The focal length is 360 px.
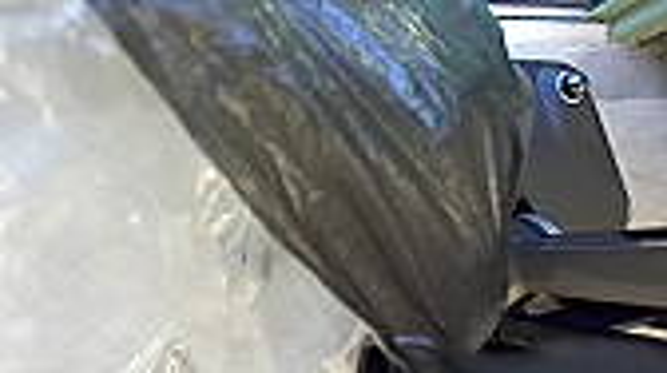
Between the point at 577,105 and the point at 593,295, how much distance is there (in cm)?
46.8

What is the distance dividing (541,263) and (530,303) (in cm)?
3.3

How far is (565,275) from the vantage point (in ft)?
0.756

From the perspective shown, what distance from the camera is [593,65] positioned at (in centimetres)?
102.9

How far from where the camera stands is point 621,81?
1.046 m

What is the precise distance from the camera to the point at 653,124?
1043 millimetres

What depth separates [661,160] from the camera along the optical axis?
1.024 meters

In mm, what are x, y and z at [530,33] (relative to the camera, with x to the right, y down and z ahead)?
(541, -423, 991)

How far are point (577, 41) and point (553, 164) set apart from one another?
0.710 metres

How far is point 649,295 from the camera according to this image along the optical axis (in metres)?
0.192

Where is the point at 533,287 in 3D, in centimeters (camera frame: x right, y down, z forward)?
(13.7, 6.9, 24.6)

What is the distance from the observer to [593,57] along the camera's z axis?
1.034m

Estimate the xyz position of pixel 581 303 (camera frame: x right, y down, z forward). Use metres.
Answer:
(0.162, 0.076, 0.235)

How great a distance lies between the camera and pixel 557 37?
3.325 ft

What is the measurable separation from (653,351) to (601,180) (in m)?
0.483

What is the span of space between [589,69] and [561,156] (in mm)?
661

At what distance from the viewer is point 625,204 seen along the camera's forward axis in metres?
0.564
